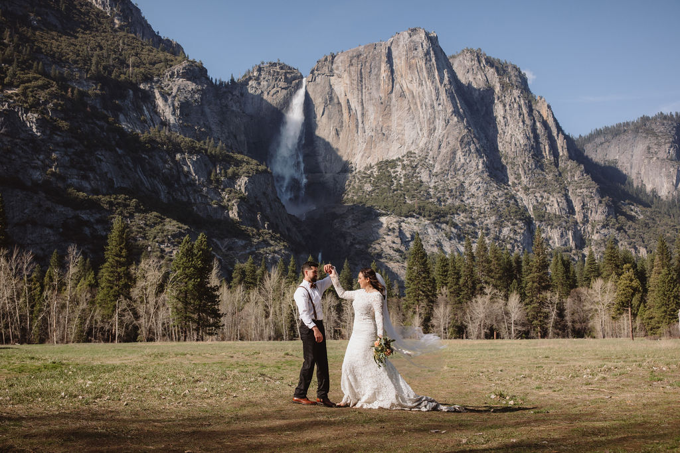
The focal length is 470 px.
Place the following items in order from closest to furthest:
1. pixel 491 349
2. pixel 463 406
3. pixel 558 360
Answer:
pixel 463 406
pixel 558 360
pixel 491 349

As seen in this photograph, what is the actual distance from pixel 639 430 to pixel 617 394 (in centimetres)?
525

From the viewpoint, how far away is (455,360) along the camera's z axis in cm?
2430

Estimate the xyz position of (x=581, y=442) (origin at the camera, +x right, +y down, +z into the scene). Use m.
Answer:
(3.25, 2.90, 6.35)

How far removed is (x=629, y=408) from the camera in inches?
370

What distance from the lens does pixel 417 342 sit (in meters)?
10.8

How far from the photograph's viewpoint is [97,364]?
16.9 meters

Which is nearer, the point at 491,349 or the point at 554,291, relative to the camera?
the point at 491,349

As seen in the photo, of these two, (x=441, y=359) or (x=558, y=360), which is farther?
(x=558, y=360)

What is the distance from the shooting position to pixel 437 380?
52.5 ft

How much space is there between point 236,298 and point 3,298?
3156 cm

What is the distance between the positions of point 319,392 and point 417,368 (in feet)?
7.27

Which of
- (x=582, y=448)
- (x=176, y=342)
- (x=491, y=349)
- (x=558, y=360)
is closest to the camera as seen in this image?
(x=582, y=448)

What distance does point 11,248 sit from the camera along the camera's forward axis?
3029 inches

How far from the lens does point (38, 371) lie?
13.7 meters

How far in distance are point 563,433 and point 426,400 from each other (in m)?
3.25

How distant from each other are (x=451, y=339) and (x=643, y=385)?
169ft

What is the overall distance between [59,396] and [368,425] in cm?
643

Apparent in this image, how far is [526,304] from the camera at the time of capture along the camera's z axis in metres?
77.8

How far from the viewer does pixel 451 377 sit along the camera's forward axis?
1697 cm

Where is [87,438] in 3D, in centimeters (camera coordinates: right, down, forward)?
(-347, 291, 649)

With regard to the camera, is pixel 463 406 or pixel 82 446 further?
pixel 463 406

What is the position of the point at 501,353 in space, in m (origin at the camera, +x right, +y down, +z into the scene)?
(9.71, 7.68, 28.45)
